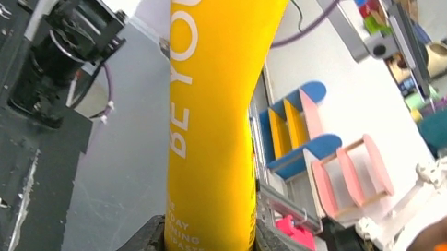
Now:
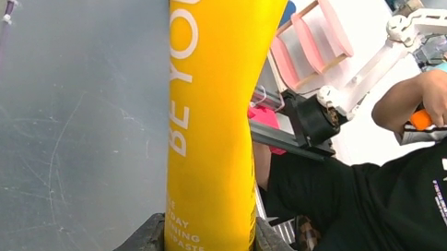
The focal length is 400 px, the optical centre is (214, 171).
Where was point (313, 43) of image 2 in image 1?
[356, 177]
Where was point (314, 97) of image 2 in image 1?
[353, 227]
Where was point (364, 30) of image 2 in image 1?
[406, 173]
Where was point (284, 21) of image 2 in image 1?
[329, 152]
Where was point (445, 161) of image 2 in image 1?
out of view
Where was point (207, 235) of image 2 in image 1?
moved
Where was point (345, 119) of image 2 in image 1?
out of view
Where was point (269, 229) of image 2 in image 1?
on the gripper
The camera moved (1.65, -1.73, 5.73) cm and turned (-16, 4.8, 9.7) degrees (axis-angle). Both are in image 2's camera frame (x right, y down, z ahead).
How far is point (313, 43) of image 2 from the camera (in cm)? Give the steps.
Match in image 1: (356, 177)
Lens distortion: small
Corrected for the turn = (356, 177) rotated by (16, -4.8, -9.7) degrees = (314, 42)
Parallax in x = 314 - 313 = 1 px, too small to triangulate
Depth by eye ≈ 220.3 cm
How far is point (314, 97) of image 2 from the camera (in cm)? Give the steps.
Match in image 1: (353, 227)
Lens distortion: small
Corrected for the turn = (353, 227) rotated by (16, -4.8, -9.7) degrees = (315, 94)
Parallax in y = 94 - 97 = -3 px, too small to triangulate
Depth by eye ≈ 91.9 cm
